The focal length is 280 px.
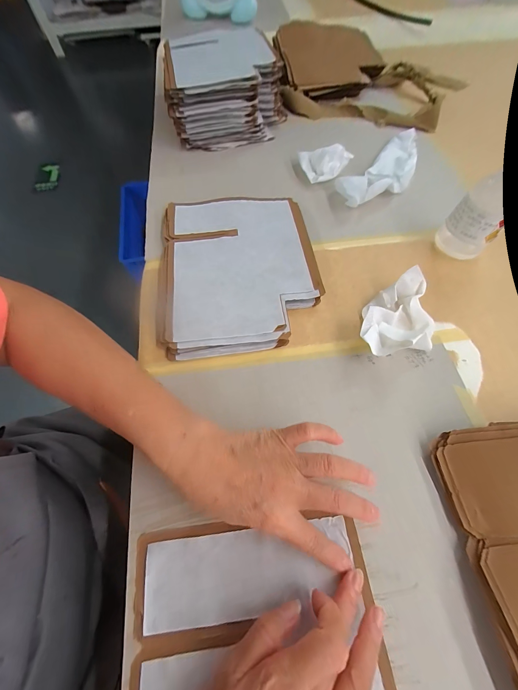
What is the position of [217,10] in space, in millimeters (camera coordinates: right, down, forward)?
(-105, -856, 727)

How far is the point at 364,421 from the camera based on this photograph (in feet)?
1.020

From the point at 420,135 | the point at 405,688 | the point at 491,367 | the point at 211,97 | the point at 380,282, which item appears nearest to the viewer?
the point at 405,688

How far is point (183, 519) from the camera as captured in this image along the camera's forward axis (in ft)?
0.865

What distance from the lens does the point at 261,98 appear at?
52.5 centimetres

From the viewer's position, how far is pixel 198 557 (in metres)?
0.249

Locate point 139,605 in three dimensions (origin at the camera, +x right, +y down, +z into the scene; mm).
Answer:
(-98, 213, 233)

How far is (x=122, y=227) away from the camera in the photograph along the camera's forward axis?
46.17 inches

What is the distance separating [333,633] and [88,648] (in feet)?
0.755

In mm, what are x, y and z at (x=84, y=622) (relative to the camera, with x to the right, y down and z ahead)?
(-158, 251, 258)

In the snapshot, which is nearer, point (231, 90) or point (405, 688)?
point (405, 688)

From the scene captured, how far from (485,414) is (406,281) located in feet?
0.564

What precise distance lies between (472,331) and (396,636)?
12.76 inches

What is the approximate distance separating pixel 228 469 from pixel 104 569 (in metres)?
0.208

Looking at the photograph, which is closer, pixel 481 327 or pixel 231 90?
pixel 481 327

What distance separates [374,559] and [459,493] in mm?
97

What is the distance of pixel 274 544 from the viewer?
0.830ft

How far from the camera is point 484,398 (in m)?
0.313

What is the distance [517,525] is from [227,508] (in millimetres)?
242

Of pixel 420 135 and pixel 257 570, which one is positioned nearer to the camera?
pixel 257 570

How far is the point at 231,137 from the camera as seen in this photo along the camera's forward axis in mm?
530

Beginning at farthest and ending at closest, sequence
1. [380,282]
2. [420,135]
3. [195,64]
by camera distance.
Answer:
[195,64]
[420,135]
[380,282]

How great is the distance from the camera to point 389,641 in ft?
0.739
